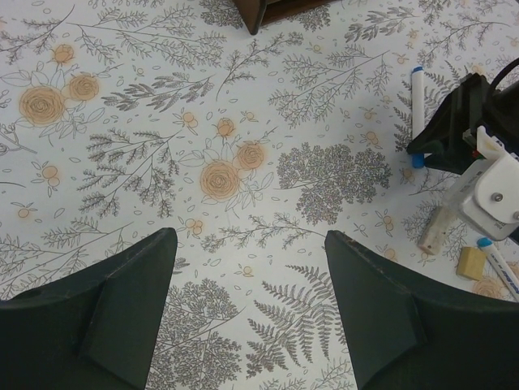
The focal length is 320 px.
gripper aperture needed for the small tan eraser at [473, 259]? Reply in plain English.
It's about 2.5 cm across.
